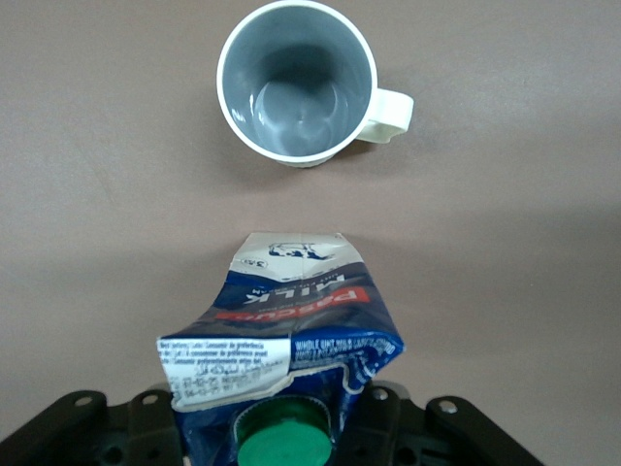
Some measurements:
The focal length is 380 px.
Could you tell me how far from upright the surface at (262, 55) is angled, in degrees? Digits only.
2
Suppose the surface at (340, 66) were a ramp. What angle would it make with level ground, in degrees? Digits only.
85
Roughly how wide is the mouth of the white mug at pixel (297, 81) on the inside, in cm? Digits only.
7.6
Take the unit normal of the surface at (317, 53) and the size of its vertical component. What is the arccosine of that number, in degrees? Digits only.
85
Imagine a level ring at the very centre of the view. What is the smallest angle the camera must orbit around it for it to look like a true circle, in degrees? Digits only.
6
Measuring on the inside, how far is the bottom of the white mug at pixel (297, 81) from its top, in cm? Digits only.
9.0
